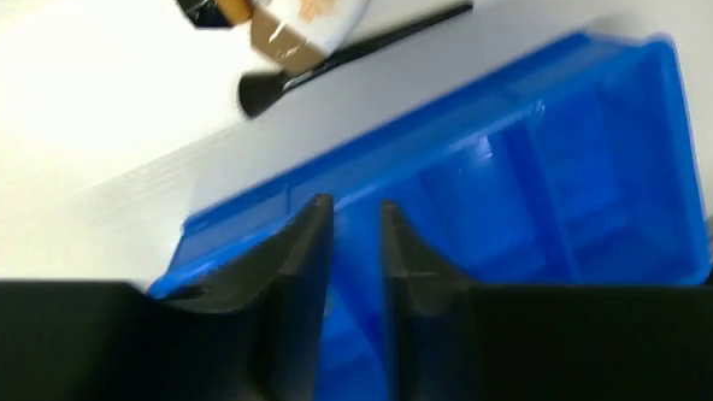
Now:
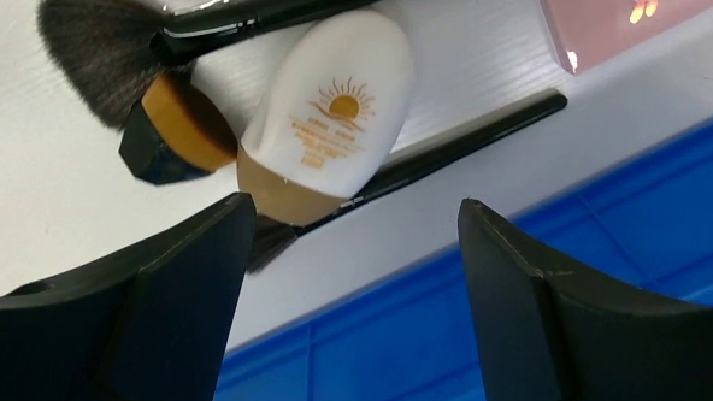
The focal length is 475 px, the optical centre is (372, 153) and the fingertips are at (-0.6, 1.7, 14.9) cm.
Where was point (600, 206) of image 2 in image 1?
[498, 83]
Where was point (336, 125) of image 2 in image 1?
out of view
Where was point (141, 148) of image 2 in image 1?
out of view
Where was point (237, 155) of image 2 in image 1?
[254, 12]
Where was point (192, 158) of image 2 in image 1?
[225, 6]
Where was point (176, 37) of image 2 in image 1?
out of view
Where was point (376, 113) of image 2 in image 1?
out of view
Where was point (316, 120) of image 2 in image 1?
out of view
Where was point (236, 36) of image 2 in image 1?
out of view
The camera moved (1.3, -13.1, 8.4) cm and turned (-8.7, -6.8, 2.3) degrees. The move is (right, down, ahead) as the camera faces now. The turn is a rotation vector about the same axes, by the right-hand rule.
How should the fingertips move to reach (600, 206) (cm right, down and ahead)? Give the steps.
Match in image 1: (498, 83)
Lens distortion: small
With the camera's turn undone = (498, 83) rotated by (8.7, 6.8, -2.3) degrees = (562, -4)
Disparity in y = -4 - 206 = -210 px
Pixels from centre = -4 - 153 = -157 px
Depth = (focal length × move down - pixels from centre × move ahead) / disparity = (475 × (-13.1) - (-157) × 8.4) / (-210) = (-6222.5 - (-1318.8)) / (-210) = -4903.7 / (-210) = 23.4 cm
Right of the camera = (x - centre x) × depth / focal length = (600 - 372) × 23.4 / 475 = 11.2 cm
Down from the camera = (y - centre y) × depth / focal length = (206 - 153) × 23.4 / 475 = 2.6 cm
From the fingertips = (right, down, depth) - fingertips = (11.2, 2.6, 23.4) - (-0.6, 1.7, 14.9) = (11.8, 0.9, 8.5) cm
Between the fingers? no
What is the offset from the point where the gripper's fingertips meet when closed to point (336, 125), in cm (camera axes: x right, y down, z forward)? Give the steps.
Match in image 1: out of view, so can't triangulate
Depth ≈ 19.1 cm
Right of the camera = (x - centre x) × depth / focal length = (336 - 372) × 19.1 / 475 = -1.4 cm
Down from the camera = (y - centre y) × depth / focal length = (125 - 153) × 19.1 / 475 = -1.1 cm
From the fingertips = (right, down, depth) - fingertips = (-1.4, -1.1, 19.1) - (-0.6, 1.7, 14.9) = (-0.8, -2.8, 4.2) cm
Between the fingers? no
